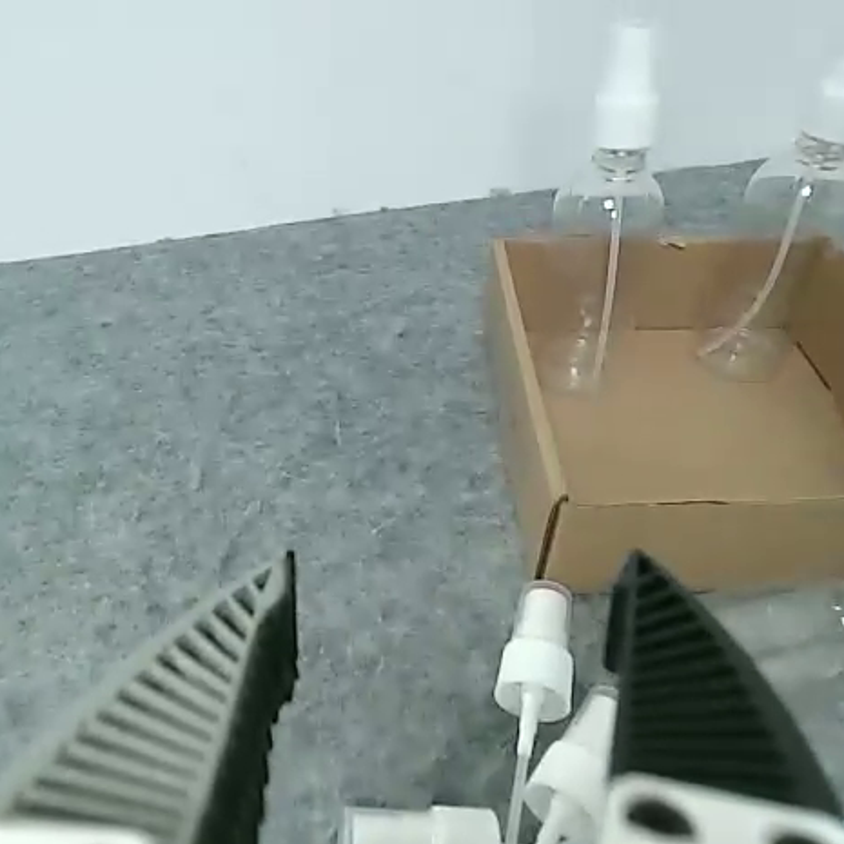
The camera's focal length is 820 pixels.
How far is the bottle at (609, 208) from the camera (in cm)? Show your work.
Actual size: about 4.8 cm
Edges: (558, 194), (659, 223)
Apparent size = sqrt((659 - 558)^2 + (223 - 194)^2) = 105 px
Depth = focal length * actual size / apparent size = 820 * 4.8 / 105 = 37.5 cm
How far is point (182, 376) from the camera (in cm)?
40.8
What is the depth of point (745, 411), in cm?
41.1
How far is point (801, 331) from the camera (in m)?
0.44
